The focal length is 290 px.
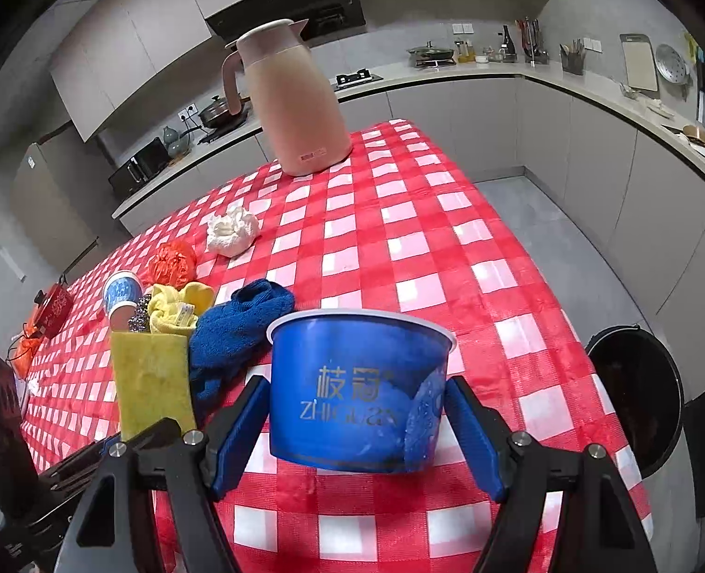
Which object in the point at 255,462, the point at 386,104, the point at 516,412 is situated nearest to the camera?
the point at 516,412

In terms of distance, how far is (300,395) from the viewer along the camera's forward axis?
0.090 metres

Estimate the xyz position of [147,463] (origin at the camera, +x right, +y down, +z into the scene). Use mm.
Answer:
(-62, 51, 57)

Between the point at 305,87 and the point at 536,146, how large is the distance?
1724mm

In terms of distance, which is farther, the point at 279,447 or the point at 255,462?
the point at 255,462

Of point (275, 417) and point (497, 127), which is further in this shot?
point (497, 127)

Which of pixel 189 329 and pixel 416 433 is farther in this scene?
pixel 189 329

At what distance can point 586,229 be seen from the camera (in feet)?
3.877

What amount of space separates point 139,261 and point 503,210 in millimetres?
1767

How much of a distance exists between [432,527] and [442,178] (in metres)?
0.341

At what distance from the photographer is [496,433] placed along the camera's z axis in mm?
72

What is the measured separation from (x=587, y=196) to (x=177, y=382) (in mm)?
1724

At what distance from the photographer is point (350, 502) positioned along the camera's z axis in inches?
5.13

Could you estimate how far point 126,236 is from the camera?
180.0 centimetres

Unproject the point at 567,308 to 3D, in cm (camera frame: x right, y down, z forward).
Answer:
(96.2, 8.3, 101.9)

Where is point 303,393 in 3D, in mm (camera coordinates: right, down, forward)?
(-17, 35, 90)

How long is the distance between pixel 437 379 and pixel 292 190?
37.9 centimetres

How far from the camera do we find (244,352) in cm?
20.4

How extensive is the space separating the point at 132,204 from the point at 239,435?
2.308 meters

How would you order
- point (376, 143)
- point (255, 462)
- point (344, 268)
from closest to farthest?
point (255, 462)
point (344, 268)
point (376, 143)

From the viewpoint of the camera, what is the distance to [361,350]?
9.0 cm

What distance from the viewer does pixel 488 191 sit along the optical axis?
169.3 centimetres

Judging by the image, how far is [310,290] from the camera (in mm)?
254
